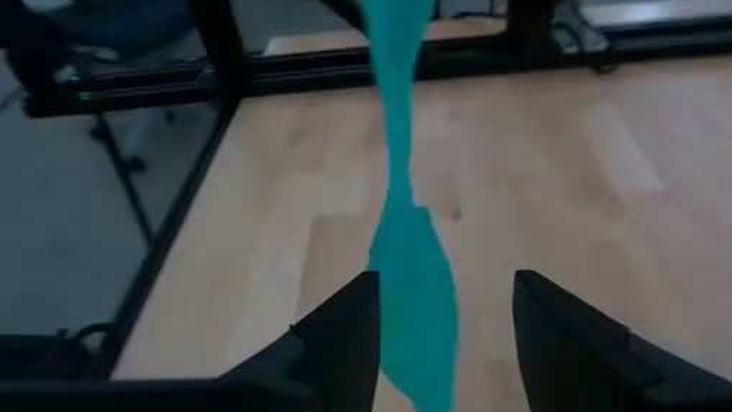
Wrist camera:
Under 10 cm from the camera, the spot at (700, 239)? Yes or no? Answer: No
Please determine whether the spot at (511, 195) is closer to the camera than the spot at (334, 83). Yes or no? Answer: Yes
What is the true 3D distance from the spot at (511, 195) to the spot at (700, 239)? (in cm) Answer: 14.5
How far from the camera would you say the spot at (661, 242) is? (in cm) Answer: 33.8
